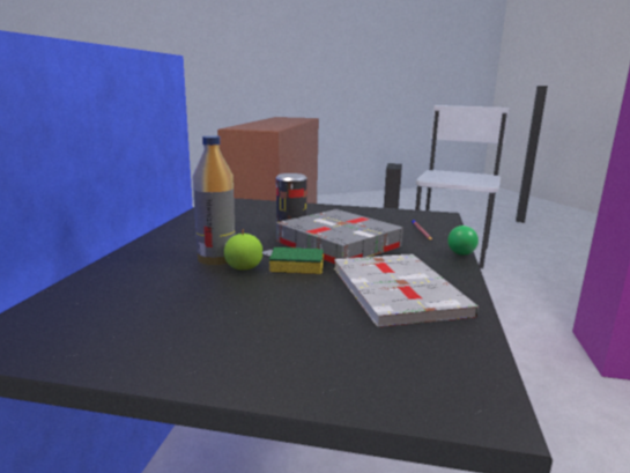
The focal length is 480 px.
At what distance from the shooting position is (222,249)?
0.837 meters

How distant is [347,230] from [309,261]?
5.76 inches

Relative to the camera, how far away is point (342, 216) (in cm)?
101.6

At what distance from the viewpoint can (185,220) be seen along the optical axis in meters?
1.113

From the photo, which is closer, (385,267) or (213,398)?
(213,398)

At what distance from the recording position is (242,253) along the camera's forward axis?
30.98 inches

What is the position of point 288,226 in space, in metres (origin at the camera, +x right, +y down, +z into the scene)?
(-0.053, -0.021, 0.940)

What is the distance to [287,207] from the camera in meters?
1.002

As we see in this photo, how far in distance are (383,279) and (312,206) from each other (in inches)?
21.67

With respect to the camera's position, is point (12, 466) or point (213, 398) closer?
point (213, 398)

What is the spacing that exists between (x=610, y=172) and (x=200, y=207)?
61.84 inches

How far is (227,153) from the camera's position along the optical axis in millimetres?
1784

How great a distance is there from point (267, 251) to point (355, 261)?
181 millimetres

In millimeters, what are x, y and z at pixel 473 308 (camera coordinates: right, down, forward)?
(222, 100, 665)

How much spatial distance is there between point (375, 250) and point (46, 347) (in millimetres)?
561

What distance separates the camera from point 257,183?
1.796 metres

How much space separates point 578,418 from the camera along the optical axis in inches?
57.03

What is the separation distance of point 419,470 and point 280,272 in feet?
2.518

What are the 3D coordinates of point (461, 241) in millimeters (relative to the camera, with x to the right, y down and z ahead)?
(273, 9, 887)

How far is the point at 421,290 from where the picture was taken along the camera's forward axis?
709 millimetres
